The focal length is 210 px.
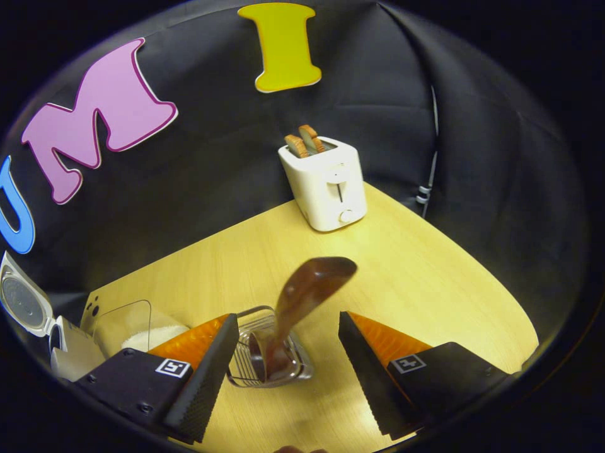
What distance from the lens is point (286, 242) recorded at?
1.414 ft

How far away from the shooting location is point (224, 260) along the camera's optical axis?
1.412ft

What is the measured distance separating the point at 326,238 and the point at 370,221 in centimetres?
10.4

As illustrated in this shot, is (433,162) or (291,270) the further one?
(433,162)

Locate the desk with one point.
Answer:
(430, 283)

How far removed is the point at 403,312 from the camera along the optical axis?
0.236 metres

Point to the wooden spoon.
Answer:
[298, 302]

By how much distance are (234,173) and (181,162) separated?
0.420 feet

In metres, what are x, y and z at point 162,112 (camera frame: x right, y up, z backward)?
(-0.238, 0.235, -0.240)

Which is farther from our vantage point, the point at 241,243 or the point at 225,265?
the point at 241,243

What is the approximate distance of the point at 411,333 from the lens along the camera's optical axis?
0.674 feet

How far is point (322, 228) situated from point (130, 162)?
1.390 ft

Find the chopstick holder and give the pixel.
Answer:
(243,359)

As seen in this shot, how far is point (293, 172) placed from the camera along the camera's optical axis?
338 mm

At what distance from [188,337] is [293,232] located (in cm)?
36.9

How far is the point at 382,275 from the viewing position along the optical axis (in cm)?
30.0

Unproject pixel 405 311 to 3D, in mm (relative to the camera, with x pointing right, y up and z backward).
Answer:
(149, -132, -237)

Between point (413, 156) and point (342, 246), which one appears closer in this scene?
point (342, 246)

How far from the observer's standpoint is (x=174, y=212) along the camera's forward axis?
421 mm

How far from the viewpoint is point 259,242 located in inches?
17.85
